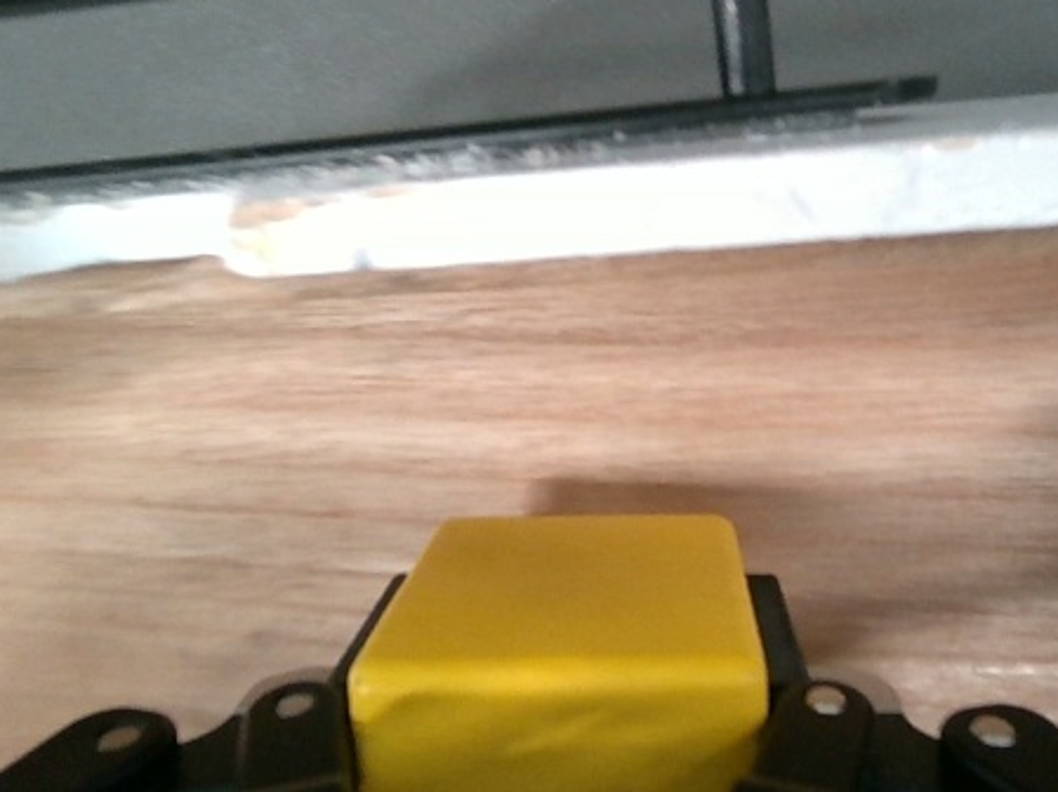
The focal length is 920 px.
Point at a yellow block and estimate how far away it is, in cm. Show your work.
Pixel: (559, 680)
Opposite edges: (349, 695), (766, 695)
Apparent size = 766 - 349 = 417 px
Actual size: about 4.8 cm
Depth = focal length * actual size / apparent size = 920 * 4.8 / 417 = 10.6 cm
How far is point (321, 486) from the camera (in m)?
0.17
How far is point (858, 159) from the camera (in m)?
0.08
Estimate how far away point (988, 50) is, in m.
0.24
